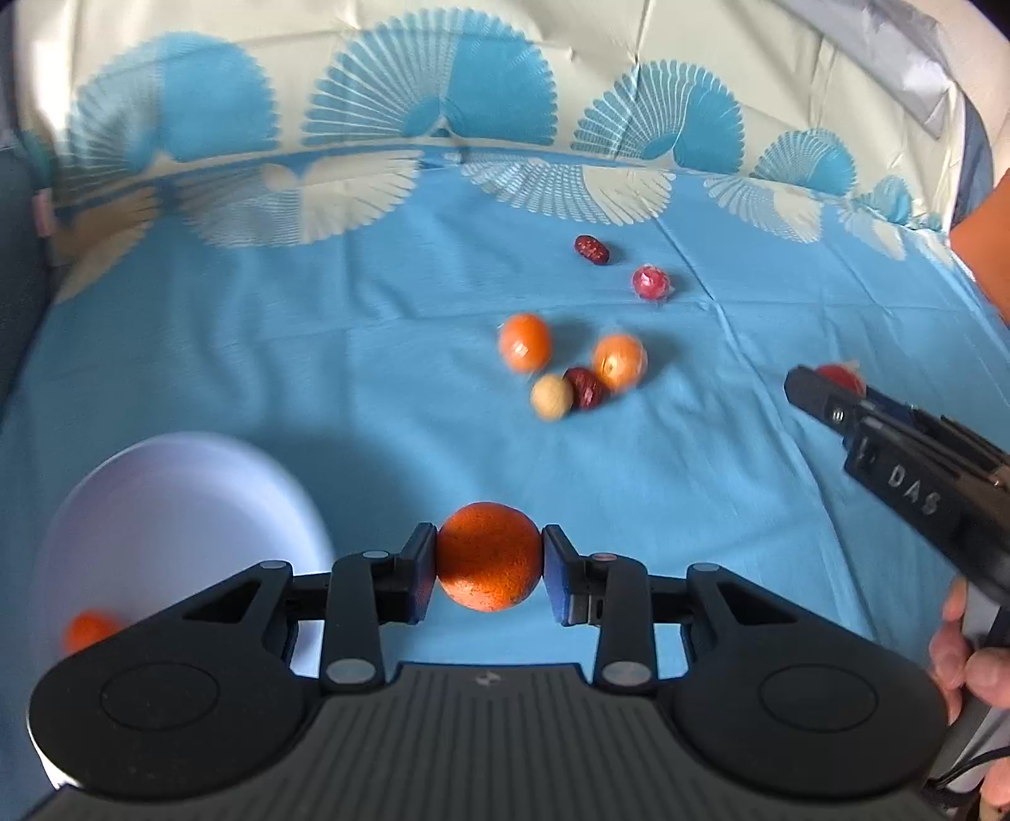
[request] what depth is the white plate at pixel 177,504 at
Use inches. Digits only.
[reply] 8.9
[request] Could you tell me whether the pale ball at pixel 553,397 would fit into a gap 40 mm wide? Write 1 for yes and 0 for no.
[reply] 1
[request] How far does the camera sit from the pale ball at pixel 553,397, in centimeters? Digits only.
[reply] 28.9
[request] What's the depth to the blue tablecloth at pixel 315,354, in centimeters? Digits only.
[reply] 30.9
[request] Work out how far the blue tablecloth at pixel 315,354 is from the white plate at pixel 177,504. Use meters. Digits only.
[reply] 0.140
